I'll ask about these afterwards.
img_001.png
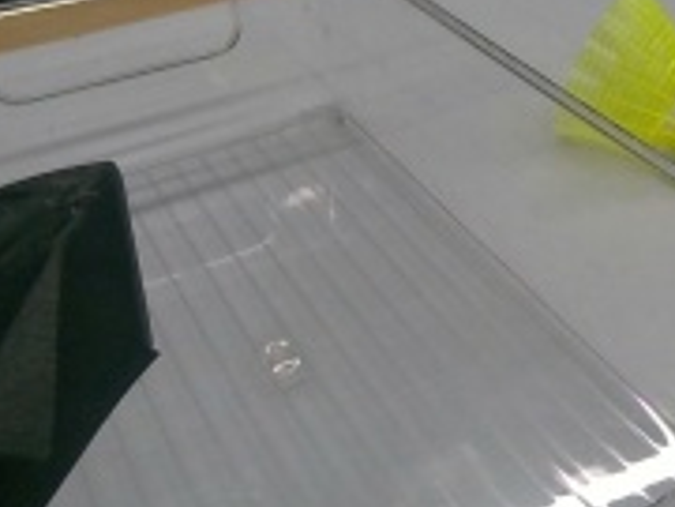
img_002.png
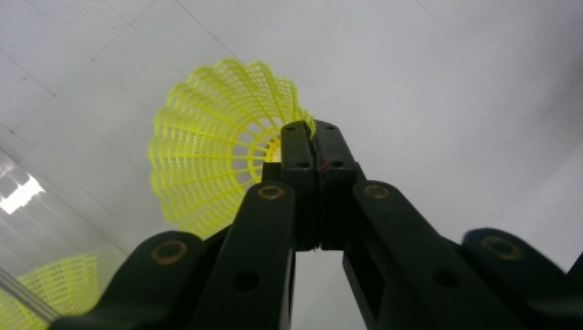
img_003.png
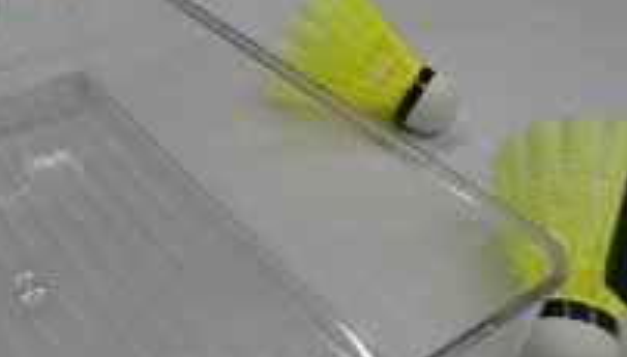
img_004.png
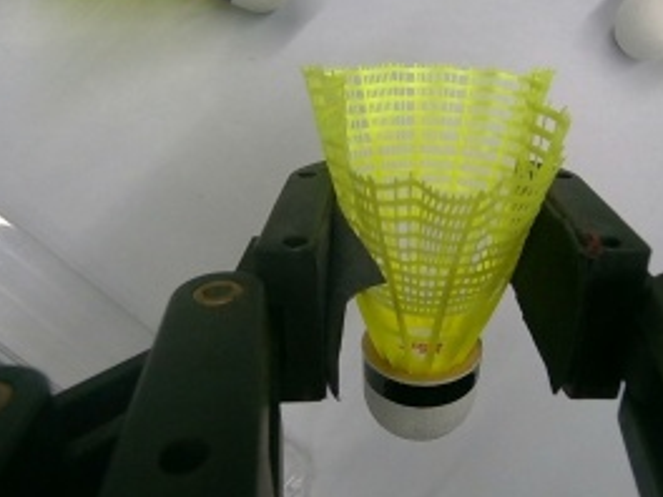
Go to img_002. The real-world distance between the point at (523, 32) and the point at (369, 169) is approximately 16.2 centimetres.
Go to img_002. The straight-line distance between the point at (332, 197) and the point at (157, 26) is 15.9 centimetres.
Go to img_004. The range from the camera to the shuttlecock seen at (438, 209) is 8.9 centimetres.
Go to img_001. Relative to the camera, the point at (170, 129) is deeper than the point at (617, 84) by 5.1 centimetres.
